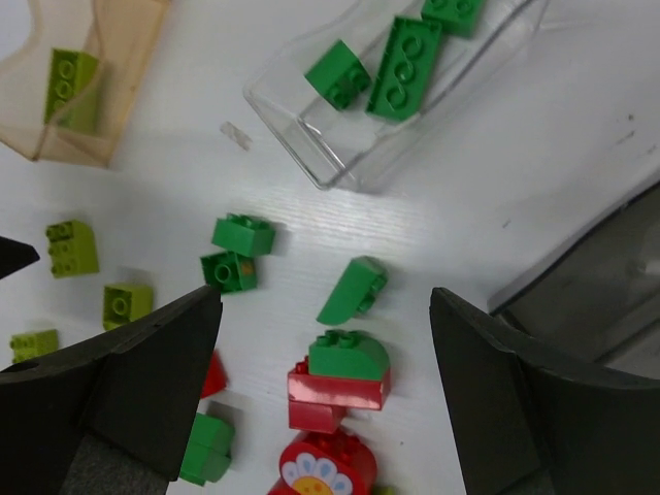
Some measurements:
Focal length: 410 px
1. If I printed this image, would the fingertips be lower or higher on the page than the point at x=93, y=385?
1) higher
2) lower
1
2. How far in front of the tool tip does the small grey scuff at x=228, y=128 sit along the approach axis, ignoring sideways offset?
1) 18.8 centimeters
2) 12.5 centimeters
1
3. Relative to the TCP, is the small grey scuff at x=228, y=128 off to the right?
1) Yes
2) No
2
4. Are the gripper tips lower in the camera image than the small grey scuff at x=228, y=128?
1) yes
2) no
1
